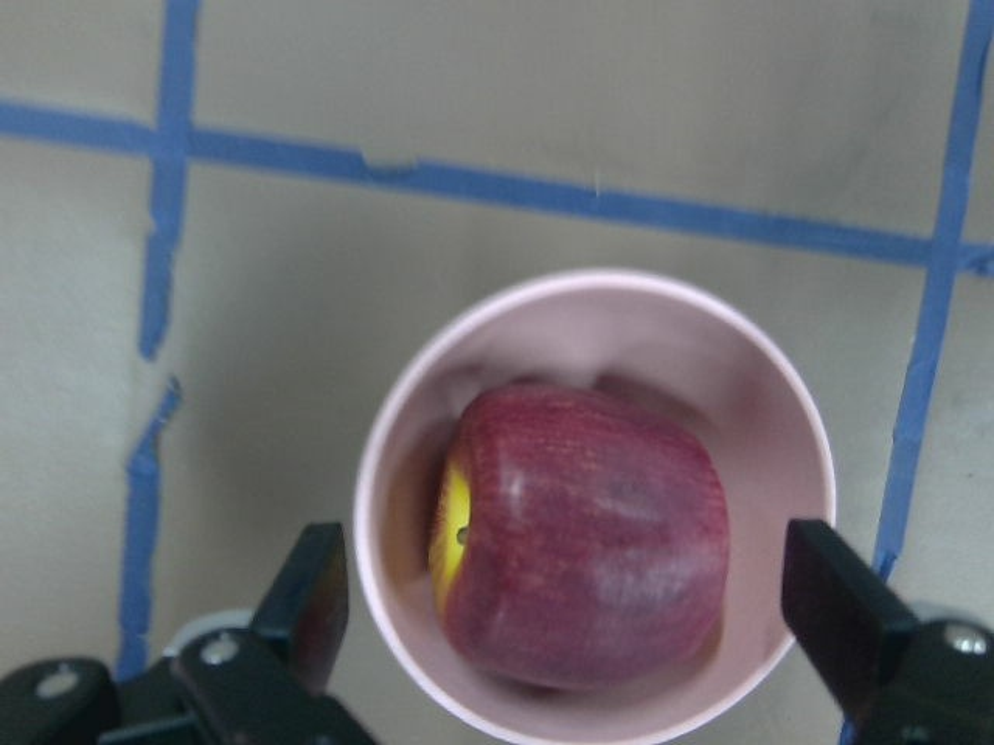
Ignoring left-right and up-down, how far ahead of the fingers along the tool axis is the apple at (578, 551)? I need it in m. 0.005 m.
